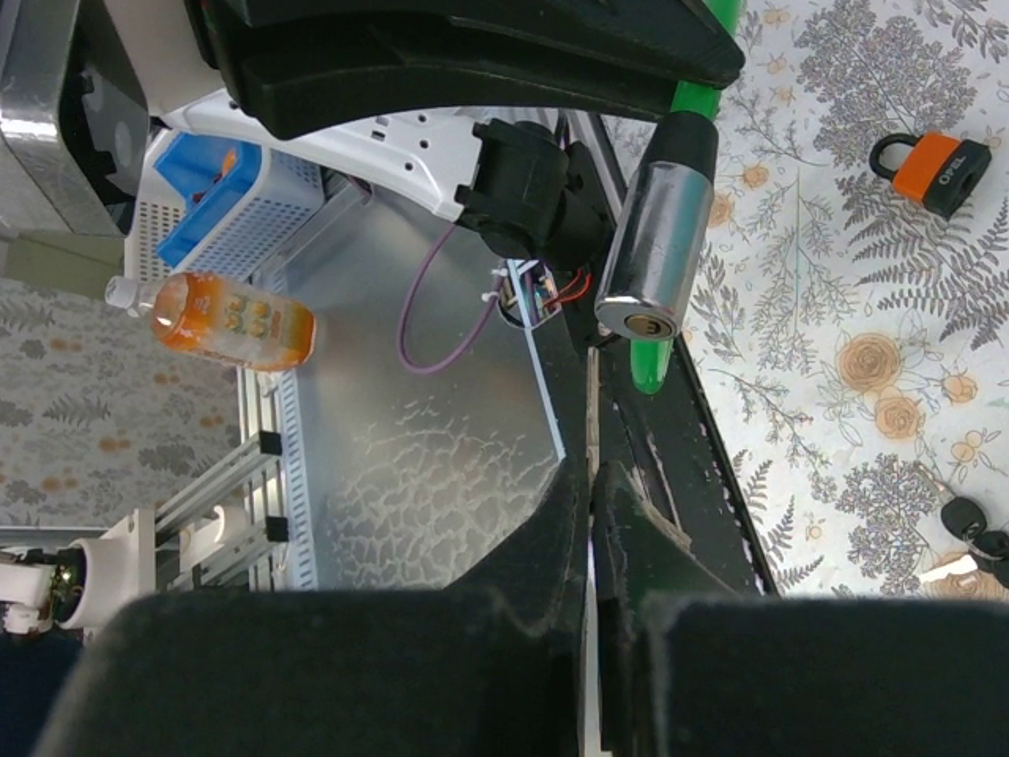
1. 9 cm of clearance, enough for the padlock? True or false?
true
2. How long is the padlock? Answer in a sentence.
I'd say 6.9 cm.
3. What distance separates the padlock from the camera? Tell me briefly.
42.4 cm from the camera.
